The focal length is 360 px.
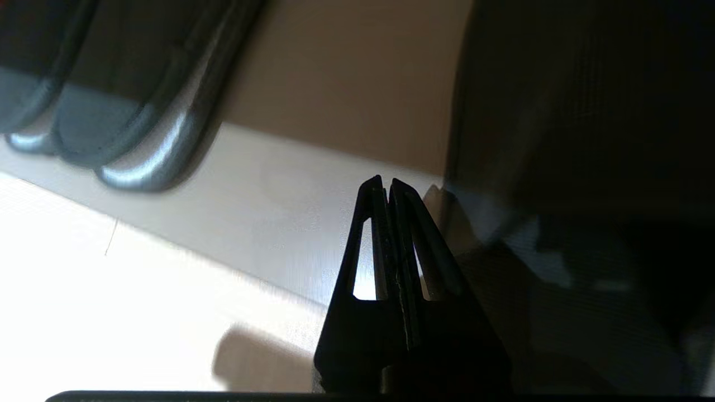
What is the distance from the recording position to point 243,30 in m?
0.189

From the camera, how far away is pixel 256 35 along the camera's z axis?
190mm

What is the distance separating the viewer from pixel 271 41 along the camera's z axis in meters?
0.188
